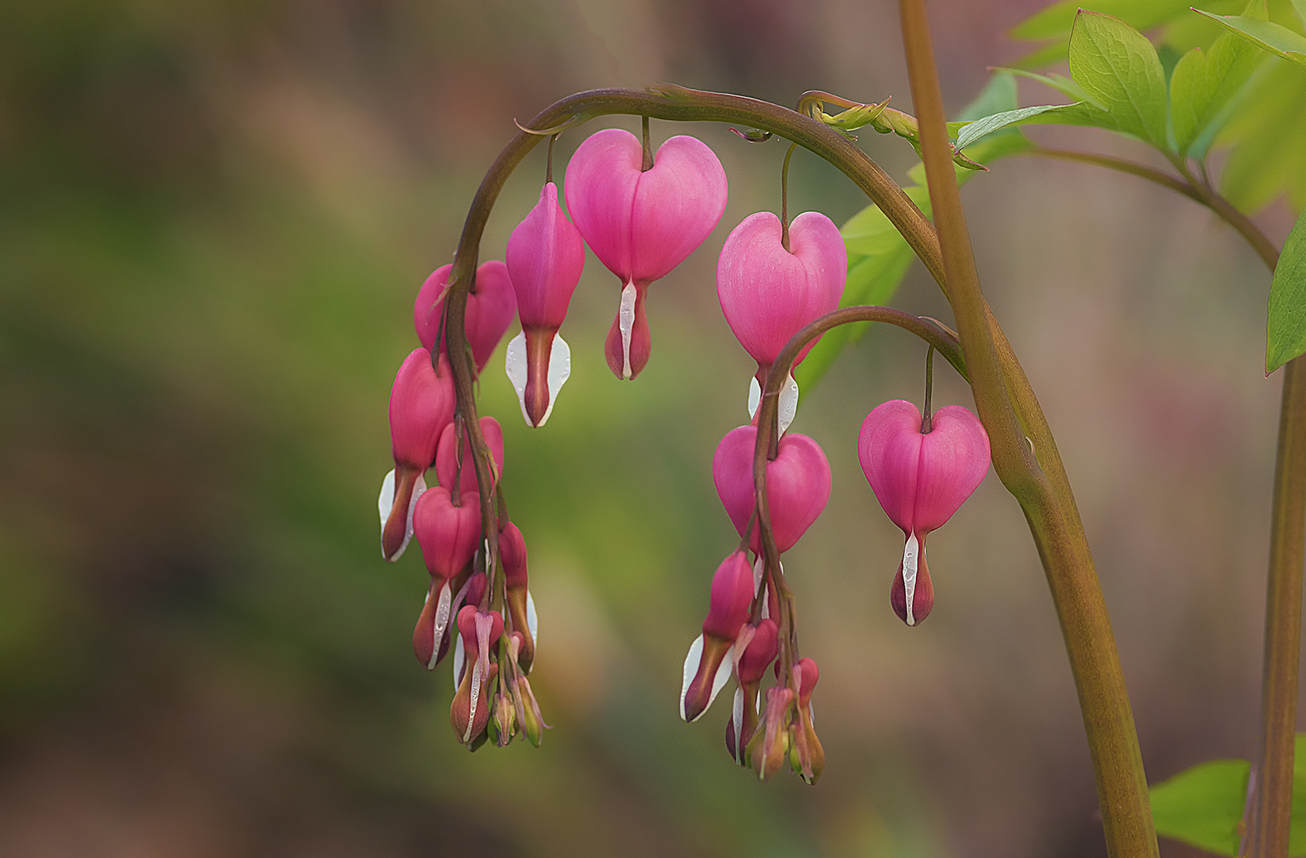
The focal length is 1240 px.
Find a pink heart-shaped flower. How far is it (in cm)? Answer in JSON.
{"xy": [780, 280], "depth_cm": 16.8}
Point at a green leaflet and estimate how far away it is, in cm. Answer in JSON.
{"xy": [1208, 90], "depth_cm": 20.2}
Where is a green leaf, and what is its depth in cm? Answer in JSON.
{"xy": [1121, 75], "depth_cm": 18.8}
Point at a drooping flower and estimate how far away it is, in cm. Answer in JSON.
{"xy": [642, 219], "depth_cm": 17.0}
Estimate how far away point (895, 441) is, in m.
0.170
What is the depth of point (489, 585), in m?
0.181
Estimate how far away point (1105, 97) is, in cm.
19.2
